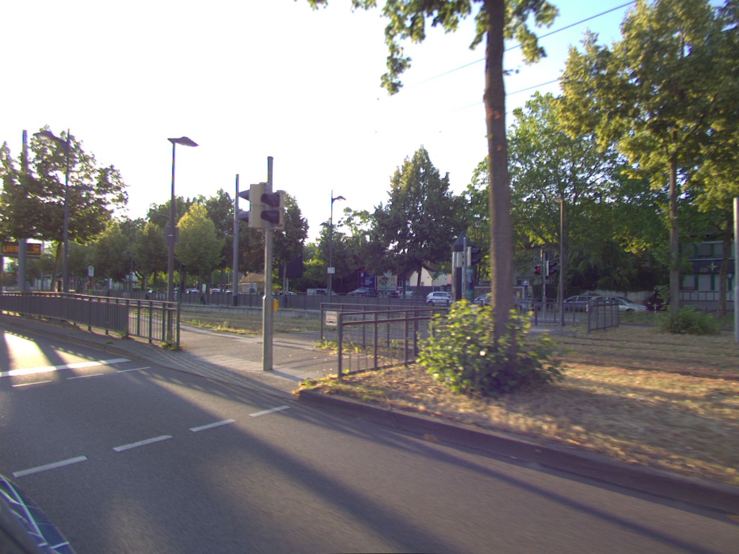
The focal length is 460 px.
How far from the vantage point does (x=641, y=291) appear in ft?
132

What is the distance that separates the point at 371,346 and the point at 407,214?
23.8 meters

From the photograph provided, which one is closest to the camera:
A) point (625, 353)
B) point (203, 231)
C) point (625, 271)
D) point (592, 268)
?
point (625, 353)

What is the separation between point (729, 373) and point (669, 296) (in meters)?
7.46

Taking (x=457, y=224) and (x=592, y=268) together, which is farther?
(x=592, y=268)

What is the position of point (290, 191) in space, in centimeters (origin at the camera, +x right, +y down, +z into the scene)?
(-467, -499, 2770)

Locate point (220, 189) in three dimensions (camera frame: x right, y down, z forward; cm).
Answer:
(-1826, -1048, 5740)

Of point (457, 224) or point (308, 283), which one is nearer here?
point (457, 224)

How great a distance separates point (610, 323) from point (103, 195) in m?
23.1

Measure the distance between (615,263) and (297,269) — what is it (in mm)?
29609

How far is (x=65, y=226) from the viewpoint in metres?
18.4

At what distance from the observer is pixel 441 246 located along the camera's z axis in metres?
32.9

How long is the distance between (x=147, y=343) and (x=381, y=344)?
5.34m

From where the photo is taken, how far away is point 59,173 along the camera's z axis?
19.3 m

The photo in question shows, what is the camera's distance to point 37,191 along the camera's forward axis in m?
17.9

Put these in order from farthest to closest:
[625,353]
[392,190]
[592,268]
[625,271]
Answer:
[592,268] > [625,271] > [392,190] > [625,353]

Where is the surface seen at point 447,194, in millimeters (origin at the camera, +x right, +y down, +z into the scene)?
(6360, -6552, 37139)

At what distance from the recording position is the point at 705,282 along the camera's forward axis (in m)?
40.7

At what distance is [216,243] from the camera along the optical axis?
33.6m

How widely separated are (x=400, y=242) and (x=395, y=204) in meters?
2.99

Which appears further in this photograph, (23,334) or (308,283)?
(308,283)

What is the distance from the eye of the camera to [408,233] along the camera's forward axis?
111 feet

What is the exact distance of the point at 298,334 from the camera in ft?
45.0
